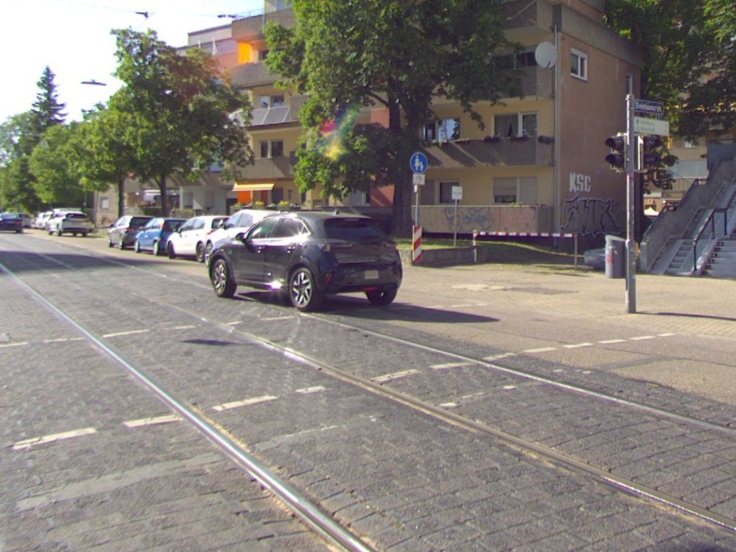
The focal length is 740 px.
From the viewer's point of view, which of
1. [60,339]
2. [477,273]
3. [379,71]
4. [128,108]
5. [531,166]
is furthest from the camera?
[128,108]

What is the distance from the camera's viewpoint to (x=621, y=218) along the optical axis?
115 ft

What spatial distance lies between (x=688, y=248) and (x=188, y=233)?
1596 cm

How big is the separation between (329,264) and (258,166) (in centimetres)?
3356

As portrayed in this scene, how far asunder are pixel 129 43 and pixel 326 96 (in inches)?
604

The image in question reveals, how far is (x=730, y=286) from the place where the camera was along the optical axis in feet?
49.1

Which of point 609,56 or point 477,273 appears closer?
point 477,273

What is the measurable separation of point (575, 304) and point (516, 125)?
24842mm

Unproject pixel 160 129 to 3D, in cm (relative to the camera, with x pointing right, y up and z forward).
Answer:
(-959, 657, 3475)

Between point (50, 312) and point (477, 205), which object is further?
point (477, 205)

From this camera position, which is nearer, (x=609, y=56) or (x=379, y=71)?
(x=379, y=71)

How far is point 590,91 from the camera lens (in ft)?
104

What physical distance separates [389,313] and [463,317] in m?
1.09

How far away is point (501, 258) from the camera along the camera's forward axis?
23582 mm

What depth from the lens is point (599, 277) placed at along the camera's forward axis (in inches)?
663

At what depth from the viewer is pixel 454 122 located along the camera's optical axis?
3390cm

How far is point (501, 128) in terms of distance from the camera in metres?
29.9

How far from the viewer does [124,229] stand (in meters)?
32.9

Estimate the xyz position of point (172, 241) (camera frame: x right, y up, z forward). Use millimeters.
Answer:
(-6780, 1192, 26445)

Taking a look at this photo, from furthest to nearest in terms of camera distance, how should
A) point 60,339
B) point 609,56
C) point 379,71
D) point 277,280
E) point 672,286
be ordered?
point 609,56, point 379,71, point 672,286, point 277,280, point 60,339

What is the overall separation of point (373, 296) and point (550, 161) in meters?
19.5

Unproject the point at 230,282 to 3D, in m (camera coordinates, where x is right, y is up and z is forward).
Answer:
(-2.40, -0.10, 13.38)

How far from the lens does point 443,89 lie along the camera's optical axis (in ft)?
95.7
